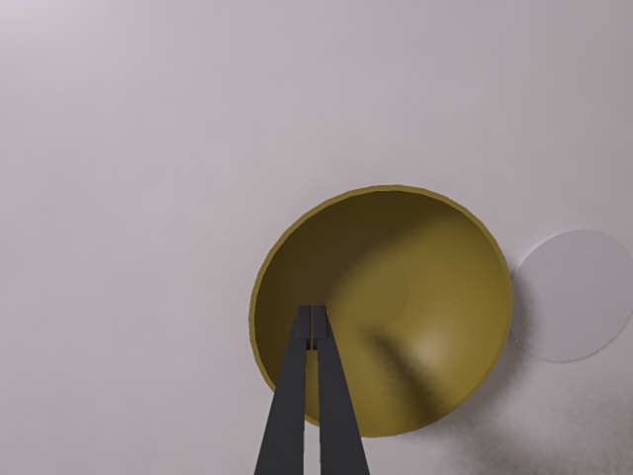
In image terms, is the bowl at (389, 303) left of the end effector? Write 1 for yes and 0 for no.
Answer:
0
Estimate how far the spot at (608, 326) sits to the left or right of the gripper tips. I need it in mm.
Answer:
Right 222 millimetres
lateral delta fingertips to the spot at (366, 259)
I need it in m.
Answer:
Right 0.037 metres
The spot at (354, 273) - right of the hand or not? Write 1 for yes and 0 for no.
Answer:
1
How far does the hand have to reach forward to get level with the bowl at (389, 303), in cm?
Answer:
4.9 centimetres
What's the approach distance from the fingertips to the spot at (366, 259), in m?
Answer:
0.052 metres
